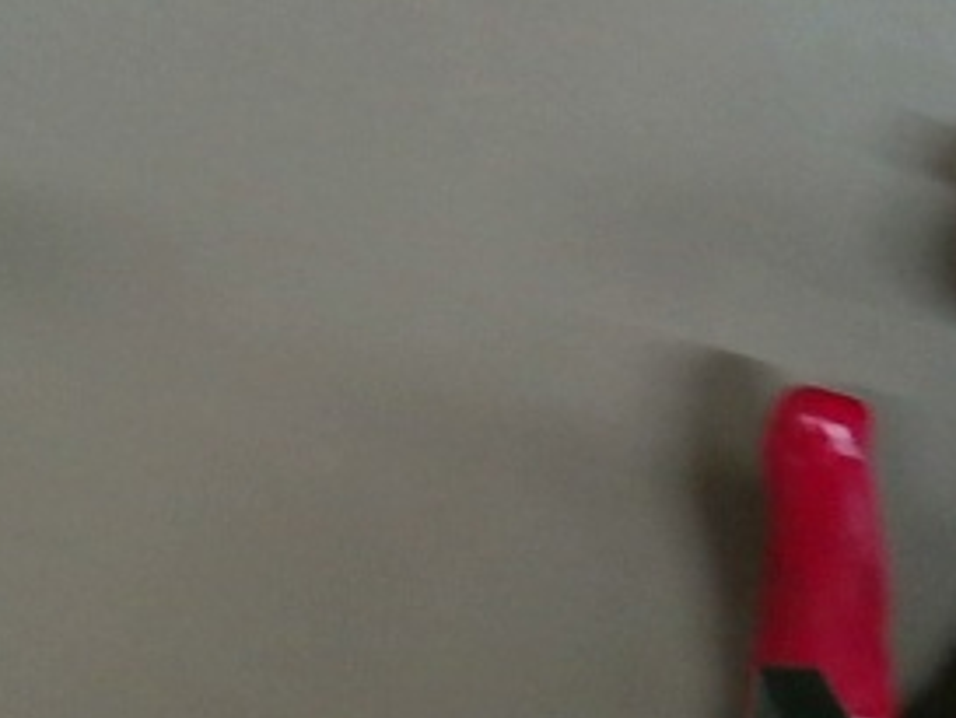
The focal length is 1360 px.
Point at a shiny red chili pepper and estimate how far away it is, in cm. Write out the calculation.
Pixel: (828, 544)
Endpoints: (765, 577), (887, 577)
Size in the image = 887 - 765 = 122 px
Real size ≈ 3.3 cm
Distance from the camera = focal length * real size / size in the image = 1360 * 3.3 / 122 = 36.8 cm
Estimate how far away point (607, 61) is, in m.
0.38
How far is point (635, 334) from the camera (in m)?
0.40
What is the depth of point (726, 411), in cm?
40.5
